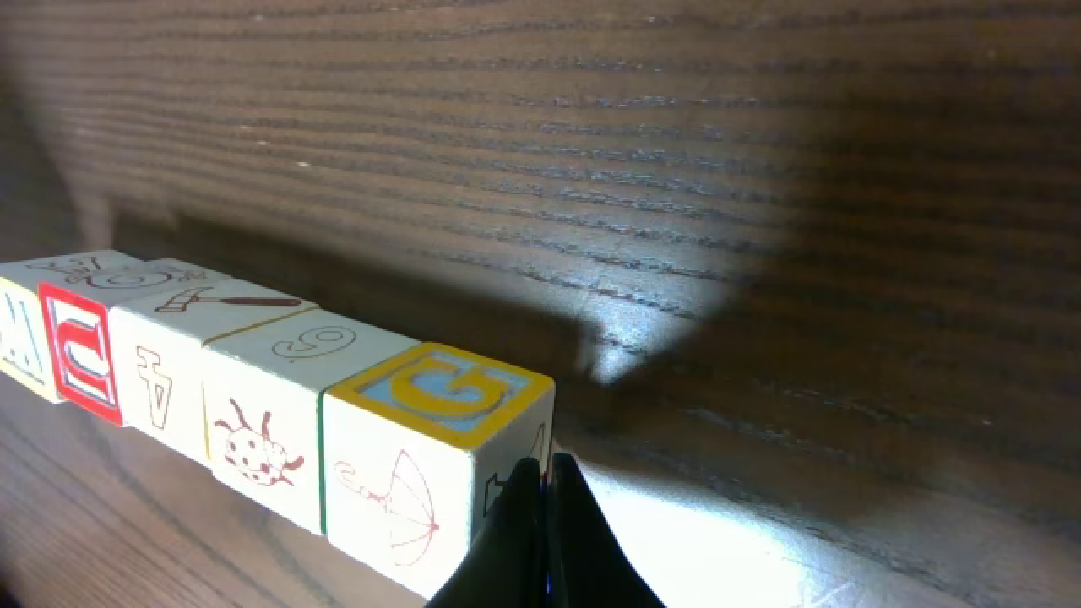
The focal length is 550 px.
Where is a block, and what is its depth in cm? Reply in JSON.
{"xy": [436, 416], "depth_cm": 8.3}
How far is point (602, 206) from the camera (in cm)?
9.1
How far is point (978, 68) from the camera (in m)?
0.065
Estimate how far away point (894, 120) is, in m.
0.070
